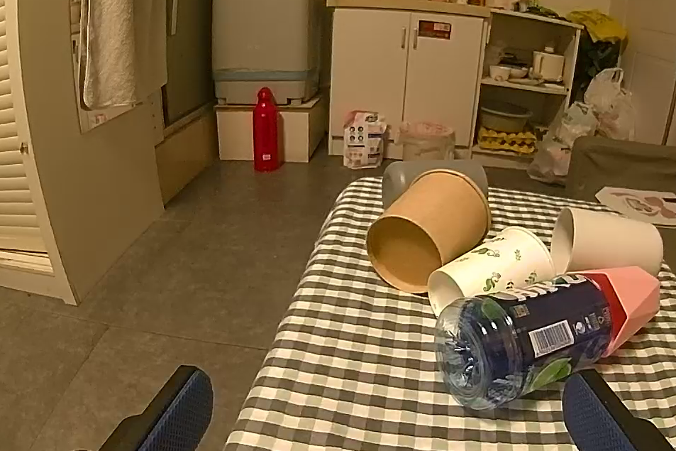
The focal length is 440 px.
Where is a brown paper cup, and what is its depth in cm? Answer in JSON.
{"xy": [428, 231], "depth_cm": 32.9}
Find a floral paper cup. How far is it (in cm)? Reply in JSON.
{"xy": [491, 267], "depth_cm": 30.3}
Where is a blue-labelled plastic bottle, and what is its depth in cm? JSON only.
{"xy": [520, 341], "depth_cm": 23.2}
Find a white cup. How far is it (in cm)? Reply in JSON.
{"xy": [608, 242], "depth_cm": 35.2}
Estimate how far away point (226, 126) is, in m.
1.920
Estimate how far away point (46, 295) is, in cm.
100.5
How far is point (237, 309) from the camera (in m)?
1.085
